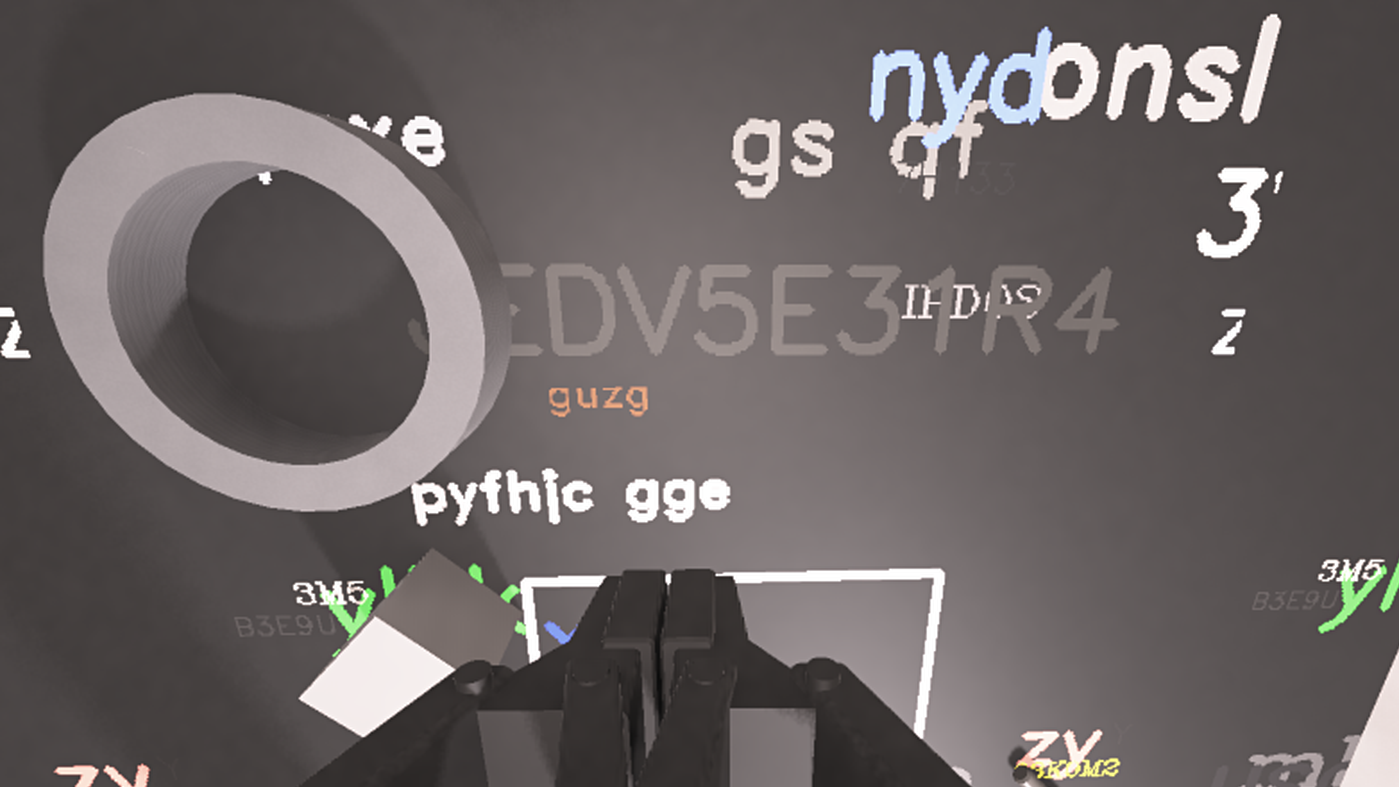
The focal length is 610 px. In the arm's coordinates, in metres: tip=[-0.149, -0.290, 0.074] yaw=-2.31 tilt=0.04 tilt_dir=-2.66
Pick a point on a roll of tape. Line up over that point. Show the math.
Roll of tape: at (156, 340)
Spot straight below the gripper: (684, 450)
Offset right in the picture ≈ -0.138 m
Offset up in the picture ≈ 0.039 m
Picture right, in the arm's axes = (cos(yaw), sin(yaw)) = (cos(-2.31), sin(-2.31)) = (-0.674, -0.739)
Picture up, in the arm's axes = (-sin(yaw), cos(yaw)) = (0.739, -0.674)
Move = offset right × picture right + offset up × picture up = -0.138 × (-0.674, -0.739) + 0.039 × (0.739, -0.674) = (0.122, 0.076) m
New position = tip + move = (-0.149, -0.290) + (0.122, 0.076) = (-0.027, -0.214) m
Length of the move = √(0.122² + 0.076²) = 0.144 m
Already lined up (within 0.02 m)? 0.144 ≥ 0.02, so no
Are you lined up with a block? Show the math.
Block: at (412, 644)
Spot straight below the gripper: (684, 450)
Offset right in the picture ≈ -0.076 m
Offset up in the picture ≈ -0.042 m
Picture right, in the arm's axes = (cos(yaw), sin(yaw)) = (cos(-2.31), sin(-2.31)) = (-0.674, -0.739)
Picture up, in the arm's axes = (-sin(yaw), cos(yaw)) = (0.739, -0.674)
Move = offset right × picture right + offset up × picture up = -0.076 × (-0.674, -0.739) + (-0.042) × (0.739, -0.674) = (0.020, 0.084) m
New position = tip + move = (-0.149, -0.290) + (0.020, 0.084) = (-0.129, -0.206) m
Length of the move = √(0.020² + 0.084²) = 0.086 m
Lined up (within 0.02 m)? 0.086 ≥ 0.02, so no
